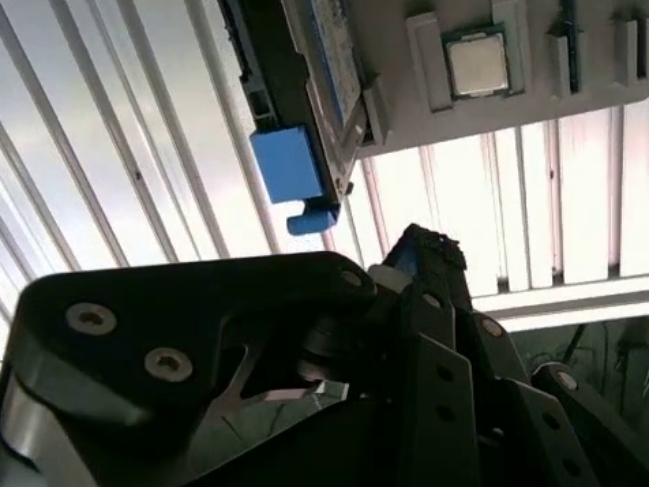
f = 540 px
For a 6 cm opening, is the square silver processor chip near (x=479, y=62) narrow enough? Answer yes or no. yes
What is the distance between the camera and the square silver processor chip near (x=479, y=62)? 31 cm
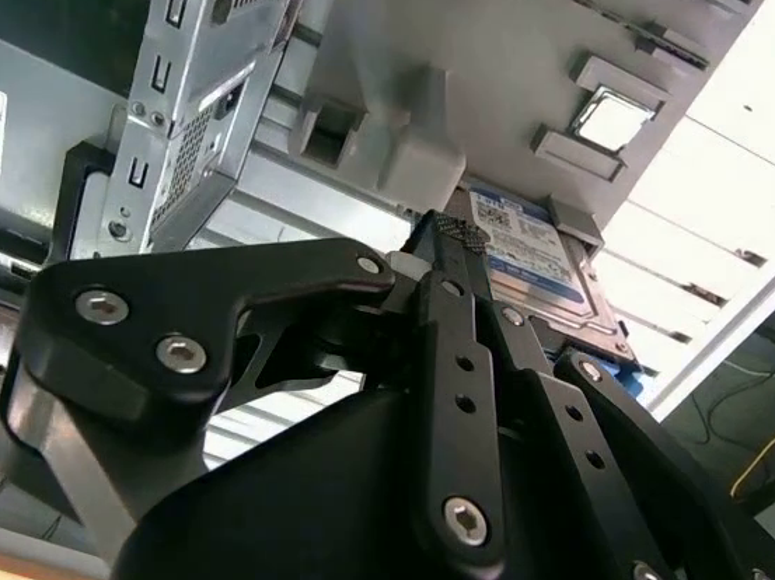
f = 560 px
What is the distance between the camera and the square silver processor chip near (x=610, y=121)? 33 cm
